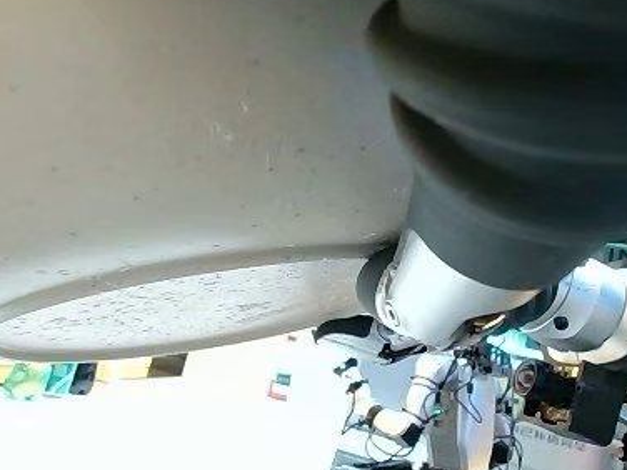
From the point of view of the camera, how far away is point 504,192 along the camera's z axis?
7.6 cm

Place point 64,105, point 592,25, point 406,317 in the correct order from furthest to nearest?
point 406,317 > point 64,105 > point 592,25

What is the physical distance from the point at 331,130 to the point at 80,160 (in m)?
0.04

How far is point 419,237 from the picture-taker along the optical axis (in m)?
0.10

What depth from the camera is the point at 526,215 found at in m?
0.08

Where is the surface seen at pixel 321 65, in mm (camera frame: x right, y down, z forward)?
(1, -25, 79)

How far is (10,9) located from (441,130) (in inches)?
2.46

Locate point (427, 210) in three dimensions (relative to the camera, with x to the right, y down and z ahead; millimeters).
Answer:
(20, -4, 94)

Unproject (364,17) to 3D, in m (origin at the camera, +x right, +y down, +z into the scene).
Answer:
(0.007, -0.031, 0.077)

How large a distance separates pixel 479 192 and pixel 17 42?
6.9 cm

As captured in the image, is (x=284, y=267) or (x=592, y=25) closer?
(x=592, y=25)

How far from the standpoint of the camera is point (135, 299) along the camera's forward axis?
0.15 meters

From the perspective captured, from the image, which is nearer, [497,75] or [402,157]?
[497,75]

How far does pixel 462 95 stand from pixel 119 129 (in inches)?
1.91

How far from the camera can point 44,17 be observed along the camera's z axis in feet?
0.23

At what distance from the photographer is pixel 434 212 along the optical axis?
93 mm

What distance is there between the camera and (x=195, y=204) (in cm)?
8.5

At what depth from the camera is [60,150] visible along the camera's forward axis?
0.08 m

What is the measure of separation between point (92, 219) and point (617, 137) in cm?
7.3

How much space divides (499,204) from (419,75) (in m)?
0.02

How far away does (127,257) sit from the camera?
0.298 feet

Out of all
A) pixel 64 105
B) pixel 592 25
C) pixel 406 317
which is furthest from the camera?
pixel 406 317

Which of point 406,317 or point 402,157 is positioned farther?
point 406,317
